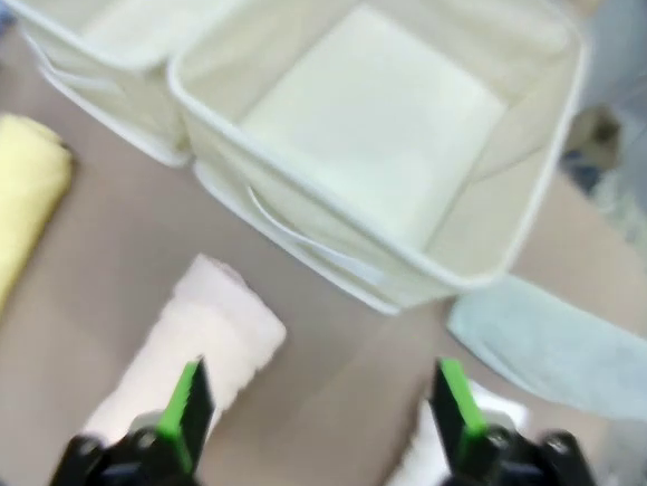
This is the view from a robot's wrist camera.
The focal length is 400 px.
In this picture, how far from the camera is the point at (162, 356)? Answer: 23.5 centimeters, roughly.
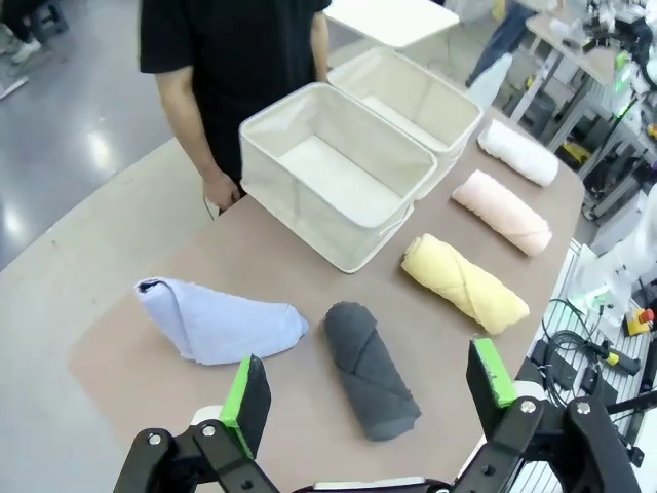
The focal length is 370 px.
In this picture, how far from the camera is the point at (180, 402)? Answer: 48.9 centimeters, roughly.
